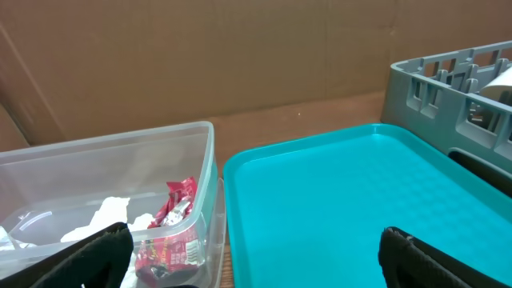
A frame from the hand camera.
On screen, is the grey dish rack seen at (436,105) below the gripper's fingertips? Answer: No.
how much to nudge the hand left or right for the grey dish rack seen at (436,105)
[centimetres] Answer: Best guess: 25.1 cm to the right.
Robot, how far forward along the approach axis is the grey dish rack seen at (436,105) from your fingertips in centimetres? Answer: Something like 27.7 cm.
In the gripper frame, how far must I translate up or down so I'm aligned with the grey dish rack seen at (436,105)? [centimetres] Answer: Shift 3.6 cm down.
